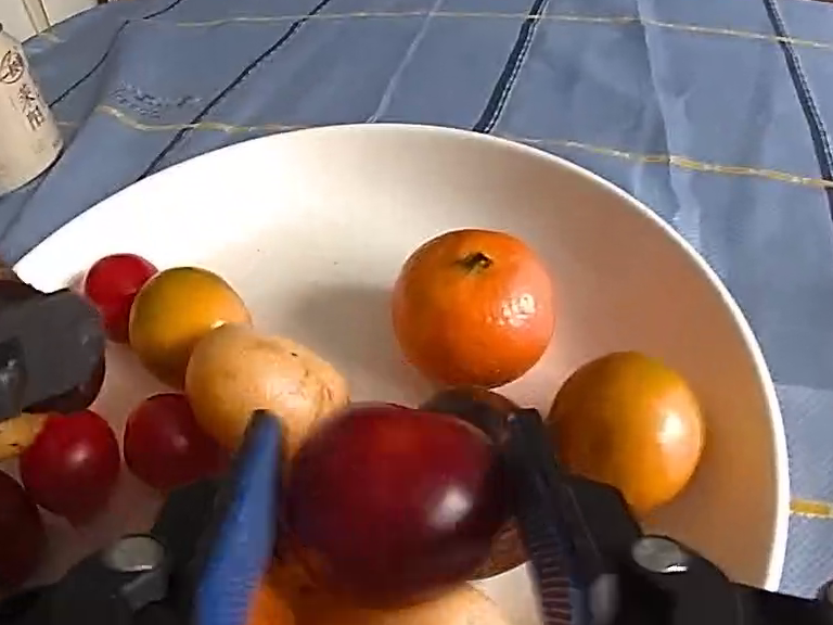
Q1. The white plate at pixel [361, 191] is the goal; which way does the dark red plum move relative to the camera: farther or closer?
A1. farther

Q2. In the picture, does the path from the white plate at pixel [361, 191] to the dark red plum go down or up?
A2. down

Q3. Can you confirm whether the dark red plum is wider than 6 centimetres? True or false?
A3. false

